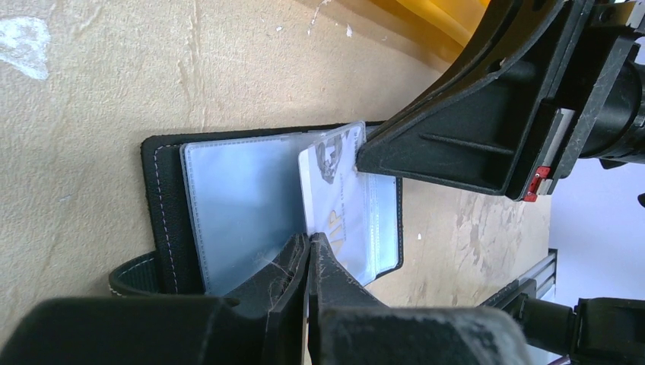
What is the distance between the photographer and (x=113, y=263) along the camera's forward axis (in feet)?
0.368

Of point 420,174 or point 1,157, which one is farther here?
point 420,174

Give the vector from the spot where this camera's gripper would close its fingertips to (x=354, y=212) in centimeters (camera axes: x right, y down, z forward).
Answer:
(2.2, -1.1, 2.8)

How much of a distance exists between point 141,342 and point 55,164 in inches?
3.90

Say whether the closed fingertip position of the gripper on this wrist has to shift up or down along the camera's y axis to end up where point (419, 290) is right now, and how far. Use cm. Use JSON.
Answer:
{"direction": "down", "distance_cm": 6.2}

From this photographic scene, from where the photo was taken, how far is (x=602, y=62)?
0.142 metres

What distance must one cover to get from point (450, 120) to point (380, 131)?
0.118 ft

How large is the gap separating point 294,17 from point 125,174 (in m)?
0.109

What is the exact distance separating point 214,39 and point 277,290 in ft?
0.351

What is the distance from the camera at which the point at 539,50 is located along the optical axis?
0.152 meters

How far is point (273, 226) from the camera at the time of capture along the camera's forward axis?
148 millimetres

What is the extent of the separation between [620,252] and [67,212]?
2.605ft

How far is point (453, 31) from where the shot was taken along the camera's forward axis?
0.740 ft

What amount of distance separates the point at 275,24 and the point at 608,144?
188 millimetres

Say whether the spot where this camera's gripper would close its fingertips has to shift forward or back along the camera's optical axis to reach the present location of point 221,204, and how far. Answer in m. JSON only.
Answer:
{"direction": "back", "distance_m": 0.018}

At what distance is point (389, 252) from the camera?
8.58 inches

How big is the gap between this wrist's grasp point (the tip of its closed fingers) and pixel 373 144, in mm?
60

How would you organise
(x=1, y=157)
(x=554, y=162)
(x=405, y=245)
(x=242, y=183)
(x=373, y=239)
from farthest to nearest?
(x=405, y=245) → (x=373, y=239) → (x=554, y=162) → (x=242, y=183) → (x=1, y=157)

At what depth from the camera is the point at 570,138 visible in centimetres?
15.5

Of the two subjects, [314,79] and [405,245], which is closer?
[314,79]

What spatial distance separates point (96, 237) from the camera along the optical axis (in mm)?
108

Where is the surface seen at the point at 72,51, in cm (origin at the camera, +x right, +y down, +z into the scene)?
(-8.0, -4.2, 10.1)

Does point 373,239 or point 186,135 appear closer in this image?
point 186,135

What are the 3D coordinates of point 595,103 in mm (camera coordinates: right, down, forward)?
(124, -38, 149)

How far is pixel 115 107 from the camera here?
0.110 m

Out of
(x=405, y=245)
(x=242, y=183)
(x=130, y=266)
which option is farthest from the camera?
(x=405, y=245)

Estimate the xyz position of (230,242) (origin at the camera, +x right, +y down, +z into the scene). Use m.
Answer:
(-0.040, 0.023, 0.134)
